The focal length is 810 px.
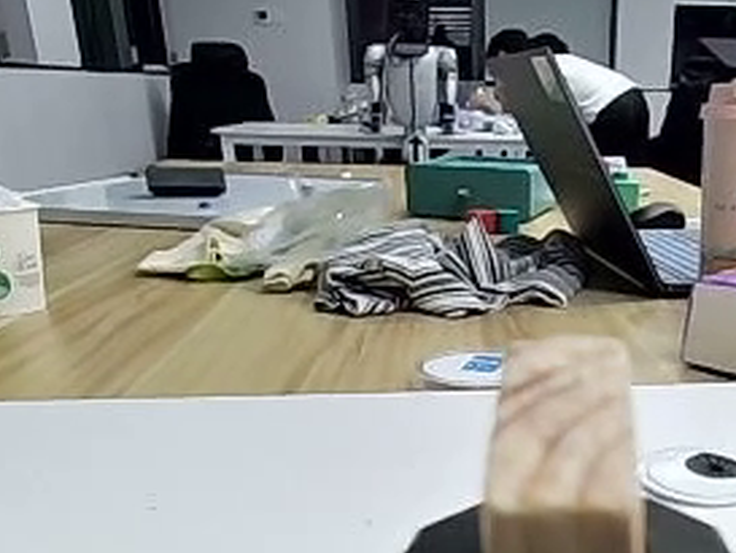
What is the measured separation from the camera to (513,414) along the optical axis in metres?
0.067

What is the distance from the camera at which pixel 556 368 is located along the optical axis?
74mm

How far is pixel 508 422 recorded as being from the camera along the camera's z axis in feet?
0.218

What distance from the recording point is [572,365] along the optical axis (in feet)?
0.241

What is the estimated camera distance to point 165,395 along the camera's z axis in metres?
0.485

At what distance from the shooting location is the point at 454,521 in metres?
0.080
